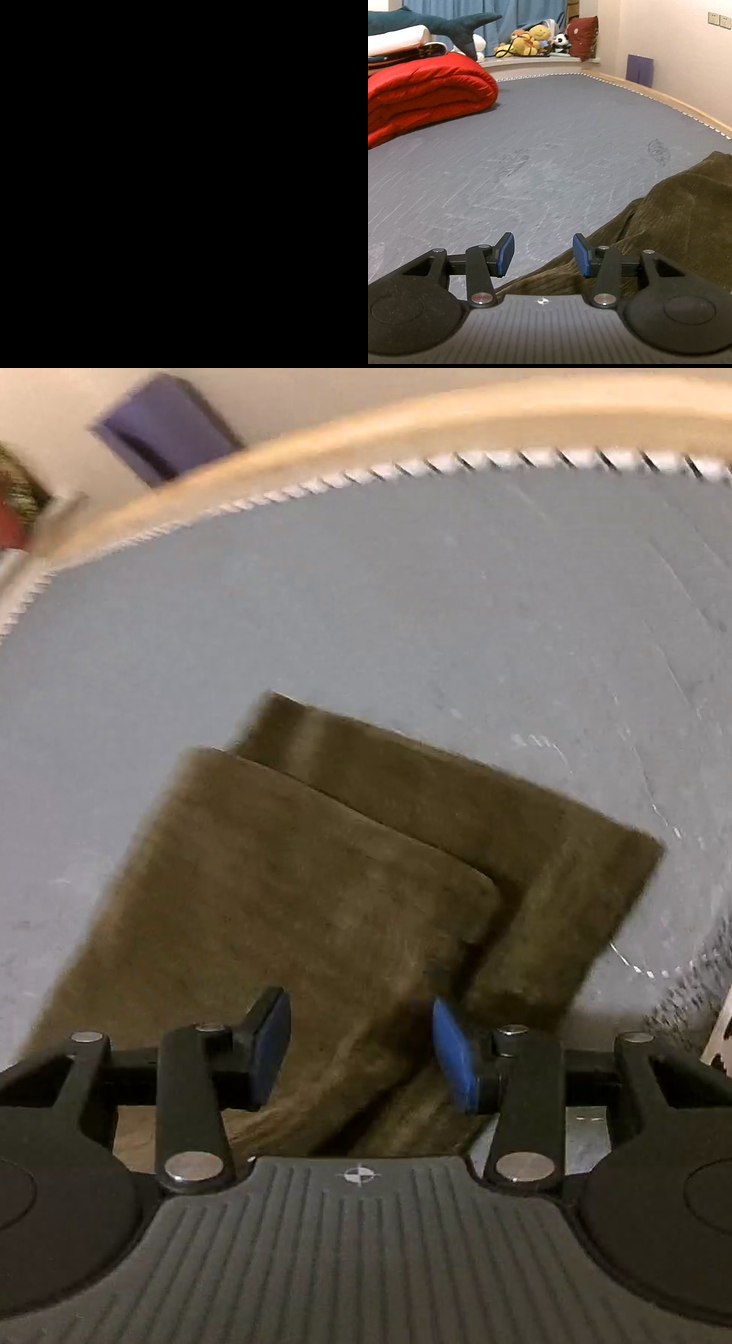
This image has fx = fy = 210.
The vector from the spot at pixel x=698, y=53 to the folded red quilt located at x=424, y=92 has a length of 155 centimetres.
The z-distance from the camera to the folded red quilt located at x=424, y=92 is 55 centimetres.
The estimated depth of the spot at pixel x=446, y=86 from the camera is 59 centimetres.
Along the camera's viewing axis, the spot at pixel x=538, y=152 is 51 centimetres out.
